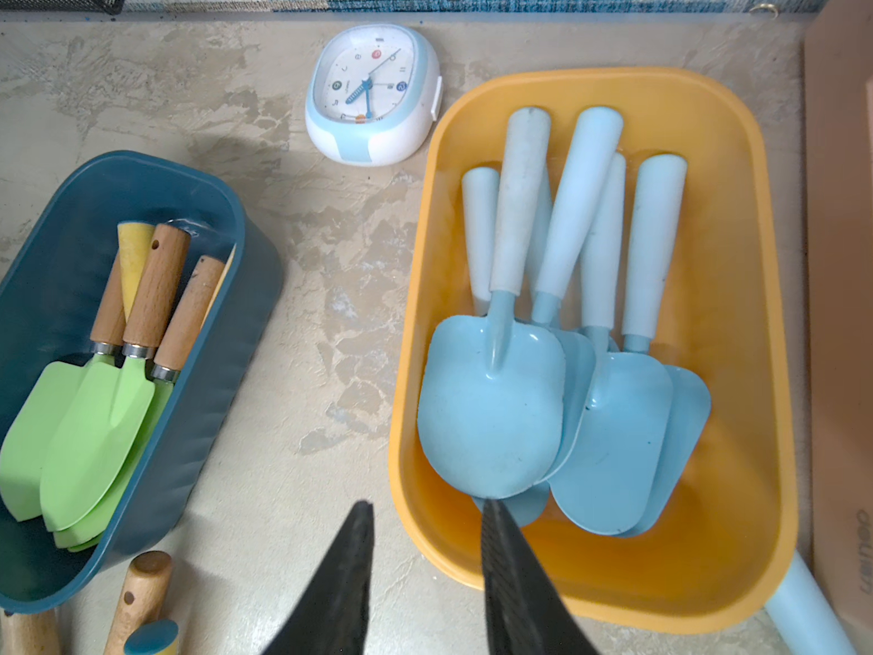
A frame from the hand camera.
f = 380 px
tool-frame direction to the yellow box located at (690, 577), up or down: Down.
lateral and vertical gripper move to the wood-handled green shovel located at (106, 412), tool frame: Left by 22.4 cm; down by 8.3 cm.
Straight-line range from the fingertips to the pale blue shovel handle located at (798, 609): 20.0 cm.
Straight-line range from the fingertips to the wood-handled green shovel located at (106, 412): 27.7 cm.
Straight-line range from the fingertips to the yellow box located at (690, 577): 14.5 cm.
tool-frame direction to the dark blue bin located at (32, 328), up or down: Down.
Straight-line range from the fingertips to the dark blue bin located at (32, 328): 33.7 cm.
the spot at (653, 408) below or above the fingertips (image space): Above.
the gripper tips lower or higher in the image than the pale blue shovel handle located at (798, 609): Higher.
